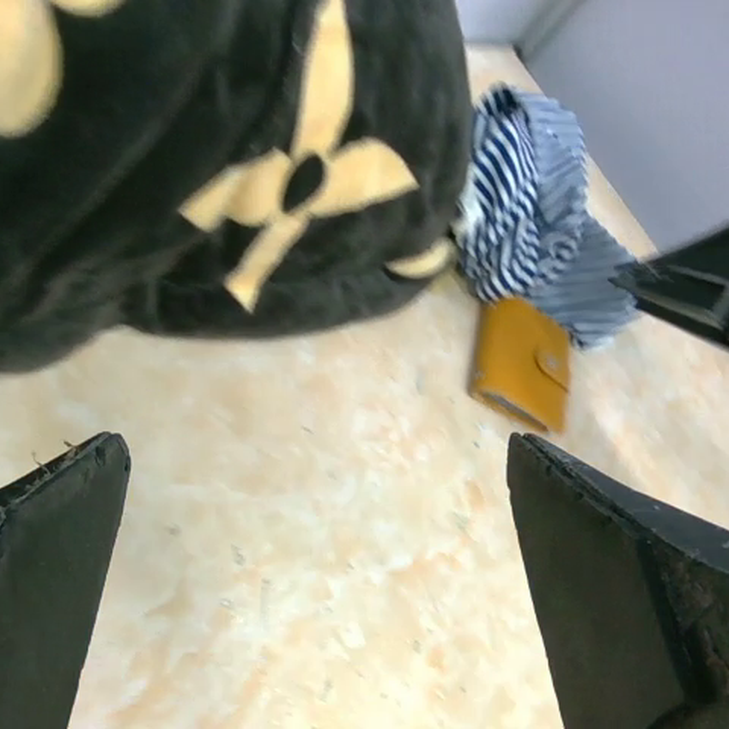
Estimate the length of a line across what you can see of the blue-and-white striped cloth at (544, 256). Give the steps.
Actual size: about 21.8 cm
Edges: (480, 101), (583, 348)
Size in the image = sqrt((583 - 480)^2 + (348 - 101)^2) = 268 px
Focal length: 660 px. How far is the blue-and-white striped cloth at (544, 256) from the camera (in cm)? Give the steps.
Distance = focal length * actual size / size in the image = 660 * 21.8 / 268 = 53.7 cm
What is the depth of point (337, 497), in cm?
39.2
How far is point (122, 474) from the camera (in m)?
0.147
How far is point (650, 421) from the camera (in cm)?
56.9
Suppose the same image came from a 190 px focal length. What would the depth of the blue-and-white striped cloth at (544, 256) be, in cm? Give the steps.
Distance = focal length * actual size / size in the image = 190 * 21.8 / 268 = 15.5 cm
